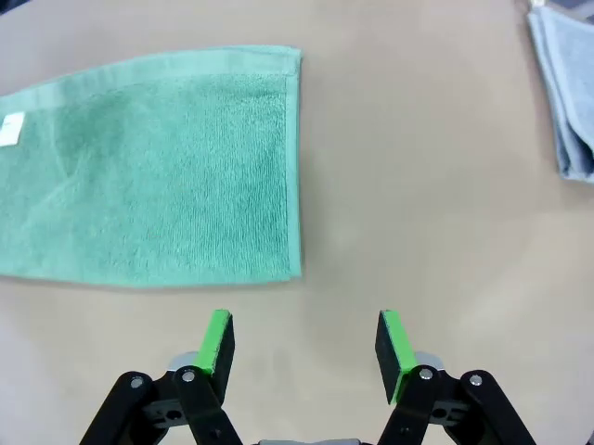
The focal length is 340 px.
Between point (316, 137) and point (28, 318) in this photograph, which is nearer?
point (316, 137)

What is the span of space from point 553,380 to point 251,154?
15.12 inches

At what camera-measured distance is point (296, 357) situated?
0.25 meters

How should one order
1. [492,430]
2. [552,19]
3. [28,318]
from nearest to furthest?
[492,430] → [552,19] → [28,318]

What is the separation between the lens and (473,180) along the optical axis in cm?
23.3

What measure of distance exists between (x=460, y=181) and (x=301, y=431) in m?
0.25

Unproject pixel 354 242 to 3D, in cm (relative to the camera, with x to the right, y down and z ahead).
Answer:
(4.0, 0.9, 24.0)

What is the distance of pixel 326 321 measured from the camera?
0.25 meters

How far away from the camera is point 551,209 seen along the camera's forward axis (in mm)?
237

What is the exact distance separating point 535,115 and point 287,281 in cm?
25.0

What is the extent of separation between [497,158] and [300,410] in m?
0.27

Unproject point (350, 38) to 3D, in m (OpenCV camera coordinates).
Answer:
(0.038, -0.140, 0.217)

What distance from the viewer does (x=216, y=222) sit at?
23.6 cm

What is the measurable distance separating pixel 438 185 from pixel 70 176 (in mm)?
291

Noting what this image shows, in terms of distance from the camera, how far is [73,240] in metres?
0.24

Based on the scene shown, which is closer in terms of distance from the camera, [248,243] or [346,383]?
[248,243]

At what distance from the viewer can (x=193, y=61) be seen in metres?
0.22

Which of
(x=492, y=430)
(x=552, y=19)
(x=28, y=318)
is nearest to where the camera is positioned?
(x=492, y=430)

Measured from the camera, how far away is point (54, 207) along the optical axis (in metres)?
0.23

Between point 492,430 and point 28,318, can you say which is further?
point 28,318

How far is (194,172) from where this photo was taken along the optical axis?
230mm

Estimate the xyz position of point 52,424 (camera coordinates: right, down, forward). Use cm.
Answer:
(-29.7, 23.5, 27.6)

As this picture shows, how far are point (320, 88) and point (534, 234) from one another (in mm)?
214
